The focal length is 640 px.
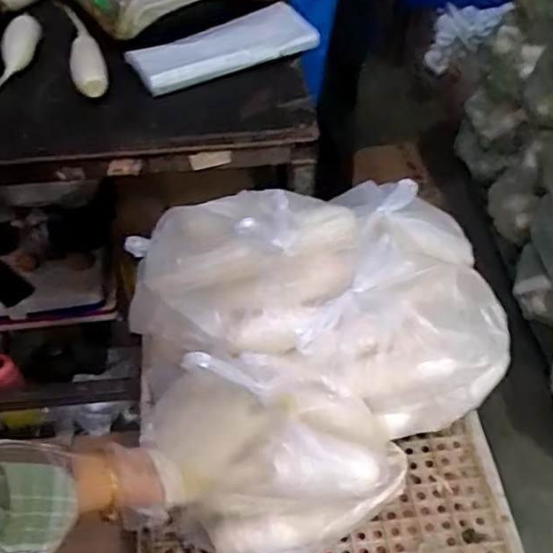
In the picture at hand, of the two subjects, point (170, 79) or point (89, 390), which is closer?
point (170, 79)

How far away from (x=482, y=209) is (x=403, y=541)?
1298 millimetres

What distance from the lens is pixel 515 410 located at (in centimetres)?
151.5

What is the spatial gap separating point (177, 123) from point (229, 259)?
0.33m

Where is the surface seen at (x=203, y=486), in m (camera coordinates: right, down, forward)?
(-0.068, 0.196, 0.575)

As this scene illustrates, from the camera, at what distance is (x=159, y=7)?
3.139 ft

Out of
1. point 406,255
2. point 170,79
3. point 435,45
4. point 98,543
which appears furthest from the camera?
point 435,45

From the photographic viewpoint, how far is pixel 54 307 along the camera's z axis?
1.42 meters

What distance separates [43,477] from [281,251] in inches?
15.12

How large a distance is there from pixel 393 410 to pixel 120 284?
2.786ft

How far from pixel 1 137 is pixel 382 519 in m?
0.70

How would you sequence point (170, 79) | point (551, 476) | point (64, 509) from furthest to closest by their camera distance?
point (551, 476)
point (170, 79)
point (64, 509)

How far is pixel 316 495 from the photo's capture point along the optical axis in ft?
2.20

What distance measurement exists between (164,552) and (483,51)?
1.43 metres

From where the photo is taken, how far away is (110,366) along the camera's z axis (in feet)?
4.93

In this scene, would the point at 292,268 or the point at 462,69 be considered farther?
the point at 462,69

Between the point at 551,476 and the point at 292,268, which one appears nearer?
the point at 292,268

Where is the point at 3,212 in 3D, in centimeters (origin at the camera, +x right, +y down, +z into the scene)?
(-61.0, -14.0, 144.4)

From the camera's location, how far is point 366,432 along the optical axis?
0.72 meters

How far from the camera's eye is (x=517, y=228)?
5.551ft

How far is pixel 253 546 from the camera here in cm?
68.7

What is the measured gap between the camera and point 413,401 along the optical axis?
76.0cm

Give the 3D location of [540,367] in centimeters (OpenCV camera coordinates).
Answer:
(65.3, 22.7, 156.4)
